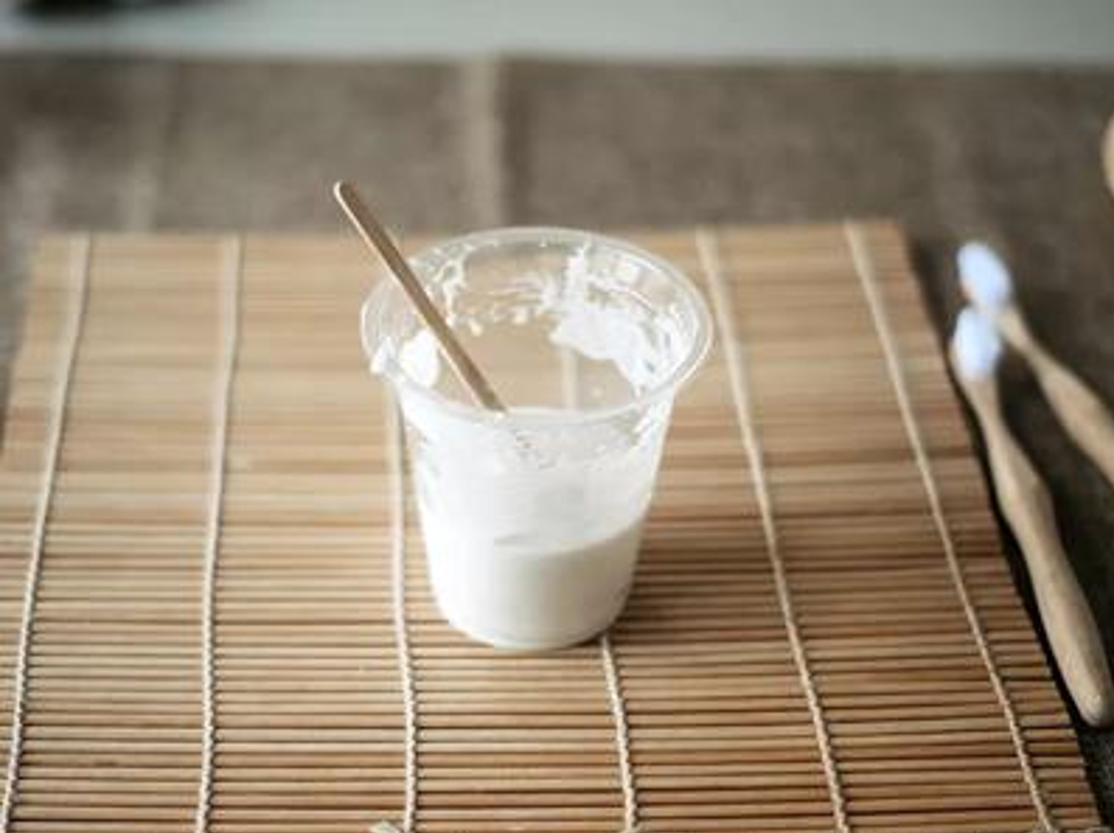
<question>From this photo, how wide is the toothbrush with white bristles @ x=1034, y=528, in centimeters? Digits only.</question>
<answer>1.3</answer>
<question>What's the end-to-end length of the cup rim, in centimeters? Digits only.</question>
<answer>8.9</answer>
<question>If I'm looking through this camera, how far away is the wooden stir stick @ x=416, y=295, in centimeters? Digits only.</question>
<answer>62.5</answer>
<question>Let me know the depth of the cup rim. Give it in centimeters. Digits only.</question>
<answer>62.3</answer>
